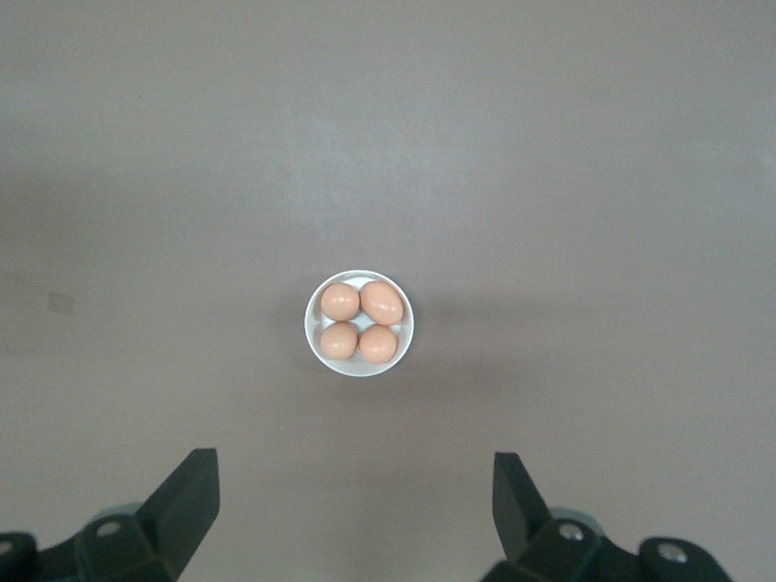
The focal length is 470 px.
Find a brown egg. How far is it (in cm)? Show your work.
Pixel: (381, 302)
Endpoints: (364, 285), (399, 320)
Apparent size = sqrt((399 - 364)^2 + (320 - 285)^2) = 49 px
True size ≈ 5.5 cm
Depth = focal length * true size / apparent size = 470 * 5.5 / 49 = 52.8 cm
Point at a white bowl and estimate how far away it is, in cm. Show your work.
Pixel: (357, 366)
Endpoints: (304, 323), (412, 323)
Apparent size = 412 - 304 = 108 px
True size ≈ 12.0 cm
Depth = focal length * true size / apparent size = 470 * 12.0 / 108 = 52.2 cm
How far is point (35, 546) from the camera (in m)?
0.12
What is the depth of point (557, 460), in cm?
58.5
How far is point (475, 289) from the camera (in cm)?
55.3
